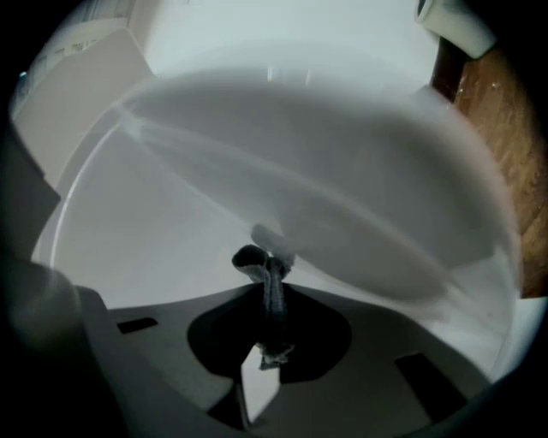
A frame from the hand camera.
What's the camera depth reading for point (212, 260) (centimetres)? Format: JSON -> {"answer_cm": 16.8}
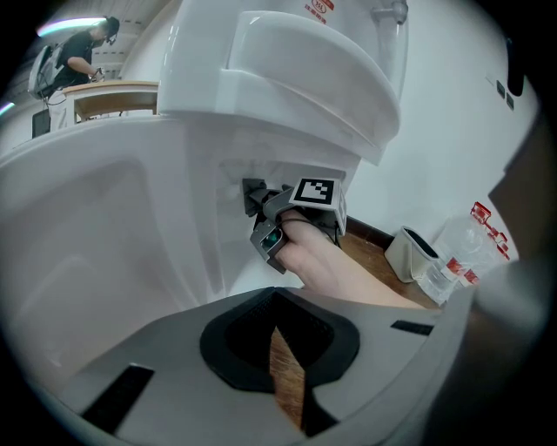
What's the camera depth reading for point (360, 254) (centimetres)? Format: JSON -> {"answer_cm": 59.4}
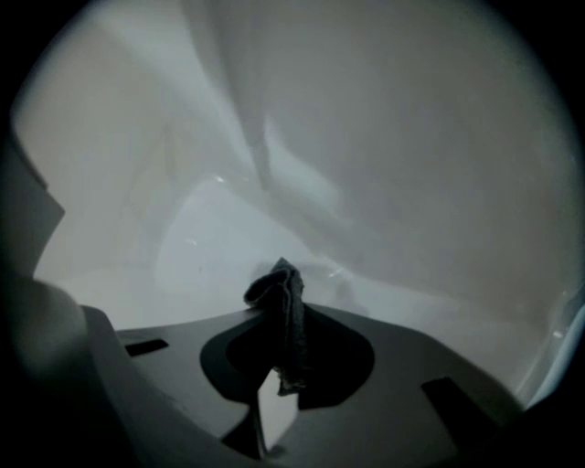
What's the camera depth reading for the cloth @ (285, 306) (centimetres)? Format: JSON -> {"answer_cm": 9.2}
